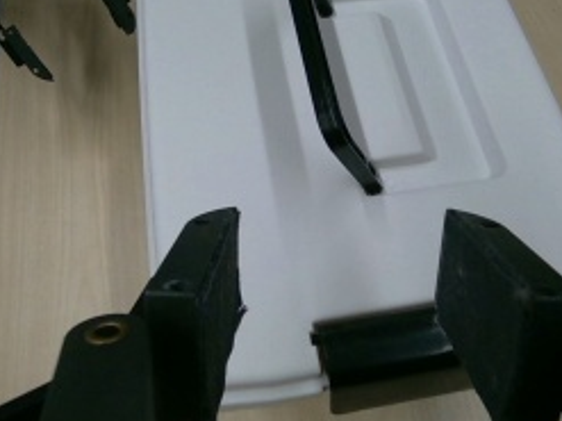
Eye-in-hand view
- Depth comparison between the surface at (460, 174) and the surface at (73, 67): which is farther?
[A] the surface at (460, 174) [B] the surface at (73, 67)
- [B]
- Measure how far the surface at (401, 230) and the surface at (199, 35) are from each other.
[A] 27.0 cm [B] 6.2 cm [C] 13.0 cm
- [C]
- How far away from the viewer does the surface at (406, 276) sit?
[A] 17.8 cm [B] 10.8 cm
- [A]
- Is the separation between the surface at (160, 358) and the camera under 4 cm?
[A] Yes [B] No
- [B]
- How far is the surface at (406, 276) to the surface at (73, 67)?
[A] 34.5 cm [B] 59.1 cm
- [A]
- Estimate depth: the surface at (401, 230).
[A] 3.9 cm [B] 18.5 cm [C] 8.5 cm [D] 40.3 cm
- [B]
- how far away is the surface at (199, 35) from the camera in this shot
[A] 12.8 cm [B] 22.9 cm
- [B]
